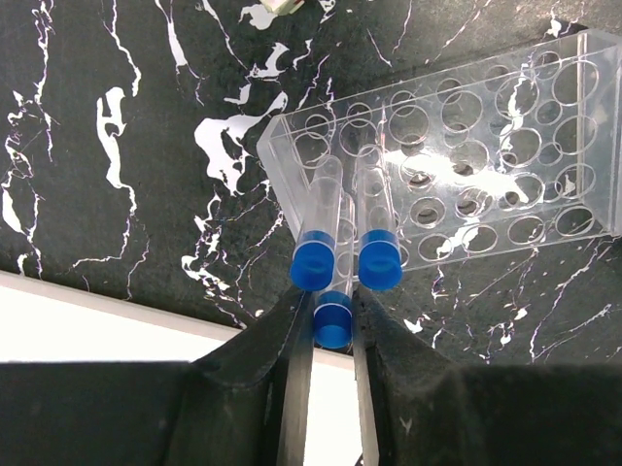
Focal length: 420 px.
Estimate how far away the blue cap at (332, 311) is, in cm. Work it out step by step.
True size ≈ 1.8 cm
Endpoints: (332, 290), (332, 349)
Apparent size = 349 − 290 = 59 px
Distance from the camera = focal length × true size ÷ apparent size = 420 × 1.8 ÷ 59 = 12.8 cm
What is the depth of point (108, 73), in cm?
18.1
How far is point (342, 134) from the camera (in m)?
0.18
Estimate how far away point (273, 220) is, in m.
0.22
